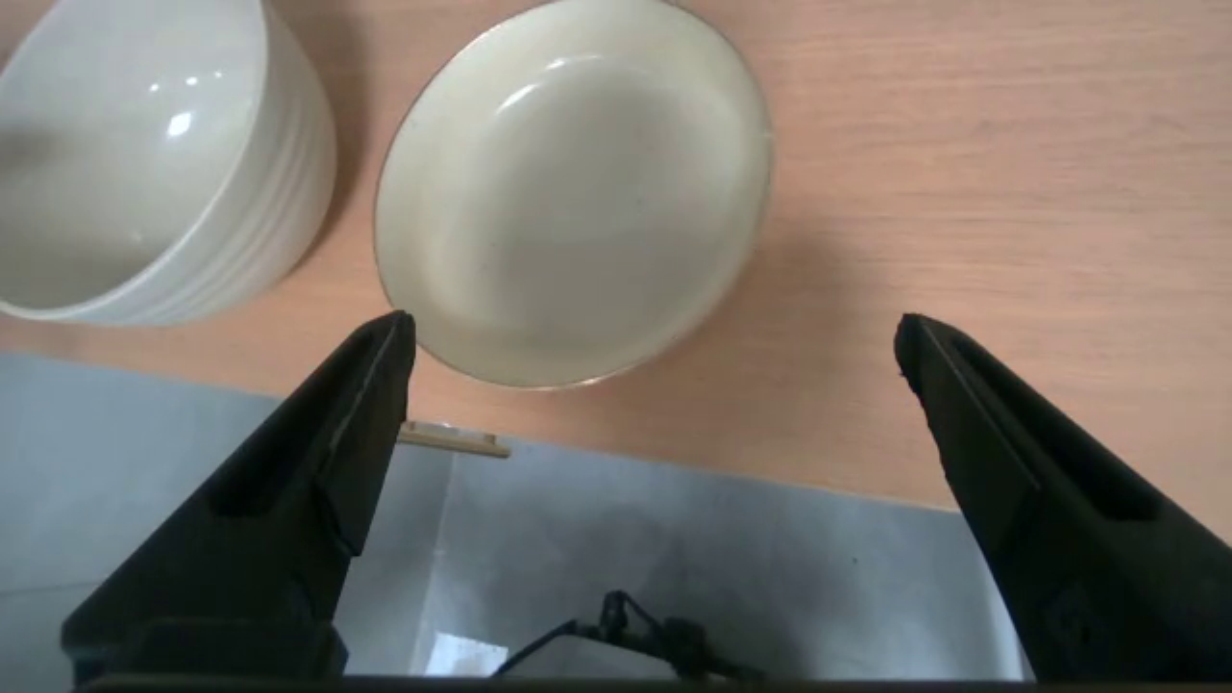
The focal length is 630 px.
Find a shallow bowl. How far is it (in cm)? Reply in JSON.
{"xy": [574, 183], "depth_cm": 27.1}
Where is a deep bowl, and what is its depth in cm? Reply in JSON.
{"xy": [154, 154], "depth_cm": 31.8}
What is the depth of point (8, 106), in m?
0.289
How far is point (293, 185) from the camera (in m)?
0.249
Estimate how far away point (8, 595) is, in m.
0.495
